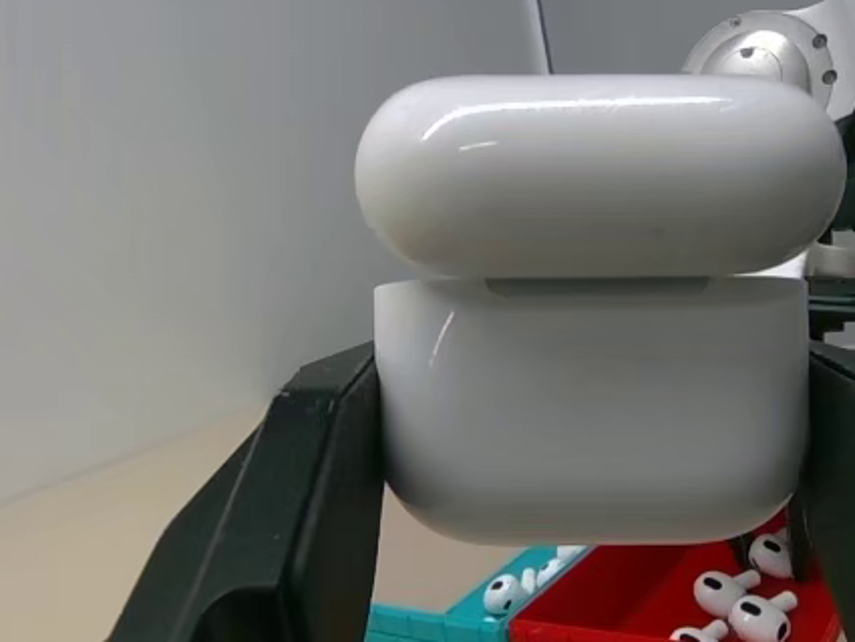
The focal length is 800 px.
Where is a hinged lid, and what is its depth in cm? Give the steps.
Location: (602, 174)
Edge pixels: (355, 180), (843, 173)
Apparent size = √((843 − 355)² + (180 − 173)²) = 488 px
Actual size ≈ 4.8 cm
Depth = focal length × actual size ÷ apparent size = 800 × 4.8 ÷ 488 = 7.9 cm
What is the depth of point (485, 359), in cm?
8.6
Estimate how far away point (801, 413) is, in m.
0.09
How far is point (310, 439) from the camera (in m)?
0.07
